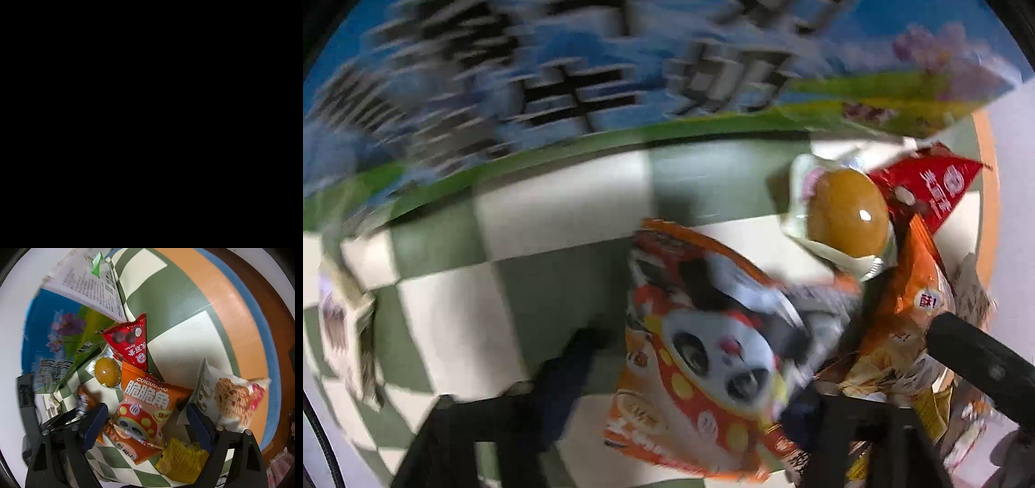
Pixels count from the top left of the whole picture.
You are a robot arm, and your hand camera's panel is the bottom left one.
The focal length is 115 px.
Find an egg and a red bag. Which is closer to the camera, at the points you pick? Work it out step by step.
Egg: at (108, 373), depth ≈ 14.4 cm
Red bag: at (131, 344), depth ≈ 11.2 cm
Depths: 11.2 < 14.4
Closer: red bag
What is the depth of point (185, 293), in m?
0.09
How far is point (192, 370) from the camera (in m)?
0.10
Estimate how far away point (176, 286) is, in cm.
9.0
